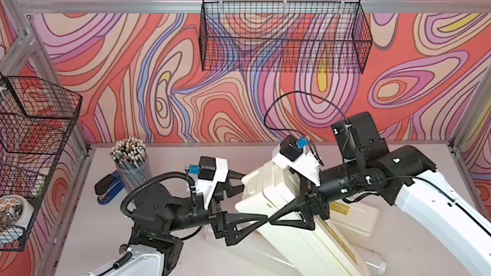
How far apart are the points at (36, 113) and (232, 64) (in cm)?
52.6
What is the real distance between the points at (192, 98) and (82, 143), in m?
0.387
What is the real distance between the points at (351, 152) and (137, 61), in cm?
68.3
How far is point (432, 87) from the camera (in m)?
1.123
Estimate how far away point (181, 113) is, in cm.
117.6
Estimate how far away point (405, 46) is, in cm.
102.6
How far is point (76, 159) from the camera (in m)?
1.245
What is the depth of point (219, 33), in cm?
99.6
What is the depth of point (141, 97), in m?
1.133
